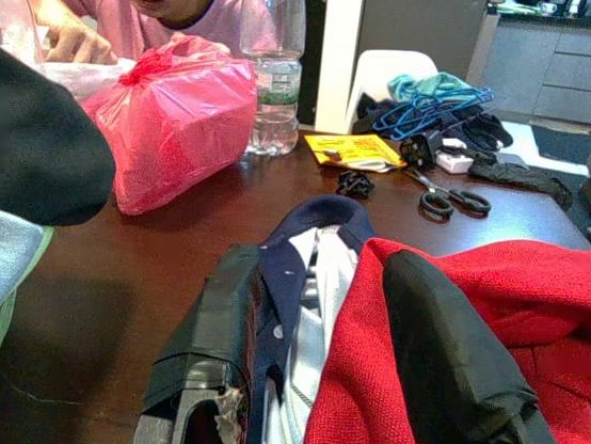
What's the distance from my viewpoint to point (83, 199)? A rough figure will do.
21 centimeters
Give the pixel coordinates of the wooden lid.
Wooden lid not found
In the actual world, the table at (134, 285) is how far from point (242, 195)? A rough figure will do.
17 centimeters
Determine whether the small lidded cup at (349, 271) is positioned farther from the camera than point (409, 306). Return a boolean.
Not in the image
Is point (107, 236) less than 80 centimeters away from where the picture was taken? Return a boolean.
True
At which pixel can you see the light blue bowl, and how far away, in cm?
Not in the image
